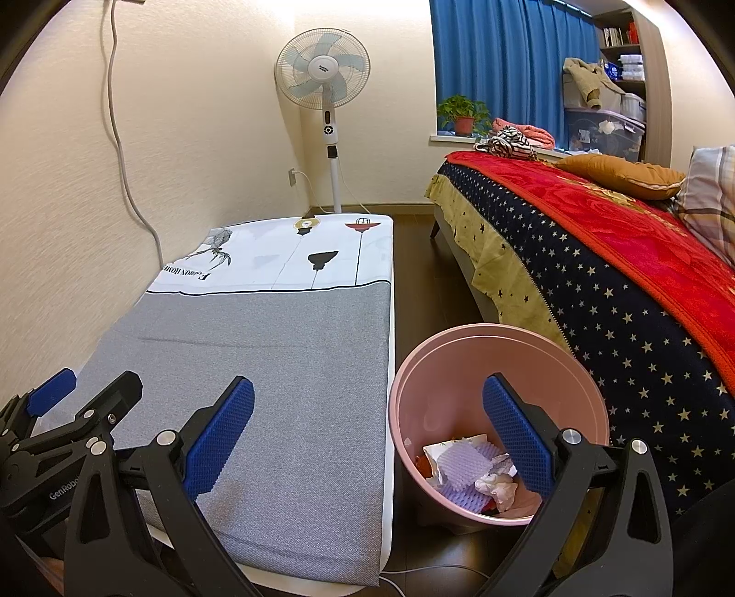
Query: The surface at [206, 264] and the surface at [504, 488]: distance? Tell me briefly.
Result: Around 67.4 cm, point to point.
Query: How much farther than the surface at [504, 488] is the surface at [438, 249] from the camera? Tell me briefly.
Result: It's 103.0 cm farther away.
Query: Please determine how far apart the surface at [199, 332] and the surface at [610, 315] are. Tell me briefly.
Result: About 52.1 cm.
Query: Any idea how far the surface at [438, 249] is from the surface at [277, 147]? Tell me briefly.
Result: About 90.9 cm.
